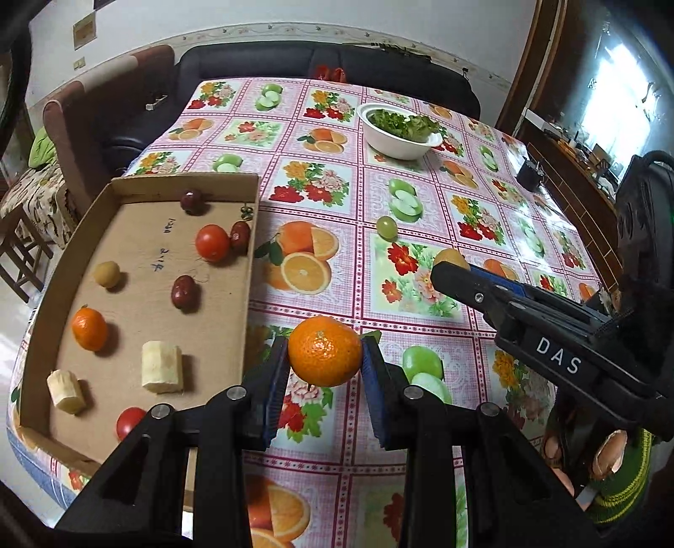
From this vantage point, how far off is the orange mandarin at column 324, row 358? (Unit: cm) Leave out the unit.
10.2
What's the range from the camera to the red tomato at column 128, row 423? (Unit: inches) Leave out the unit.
4.4
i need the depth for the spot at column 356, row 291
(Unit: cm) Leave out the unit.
23.6
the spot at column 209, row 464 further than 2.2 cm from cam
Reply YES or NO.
YES
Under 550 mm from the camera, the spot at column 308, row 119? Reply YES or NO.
YES
